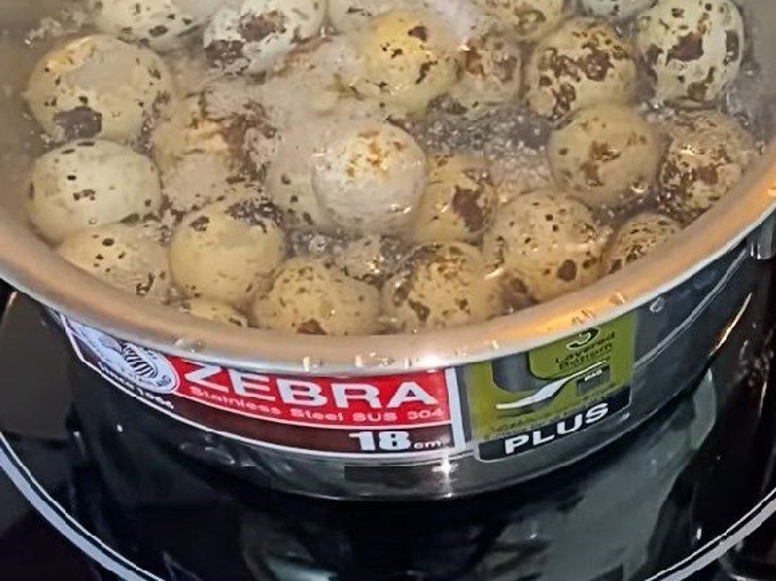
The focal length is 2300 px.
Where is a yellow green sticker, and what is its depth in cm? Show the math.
Pixel: (549, 389)
Edge pixels: (469, 426), (633, 350)
Span in the image = √((633 - 469)² + (426 - 350)²) = 181 px
Real span ≈ 3.3 cm
Distance from the camera = focal length × real span / span in the image = 2300 × 3.3 / 181 = 41.9 cm
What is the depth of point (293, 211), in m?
0.51
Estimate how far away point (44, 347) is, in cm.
50.4
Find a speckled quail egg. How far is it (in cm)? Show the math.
Pixel: (98, 88)
Edge pixels: (23, 96), (171, 82)
Span in the image = √((171 - 23)² + (96 - 82)²) = 149 px
Real span ≈ 3.4 cm
Distance from the camera = focal length × real span / span in the image = 2300 × 3.4 / 149 = 52.5 cm
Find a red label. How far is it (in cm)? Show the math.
Pixel: (286, 401)
Edge pixels: (80, 358), (462, 433)
Span in the image = √((462 - 80)² + (433 - 358)²) = 389 px
Real span ≈ 7.1 cm
Distance from the camera = focal length × real span / span in the image = 2300 × 7.1 / 389 = 42.0 cm
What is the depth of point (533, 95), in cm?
53.0
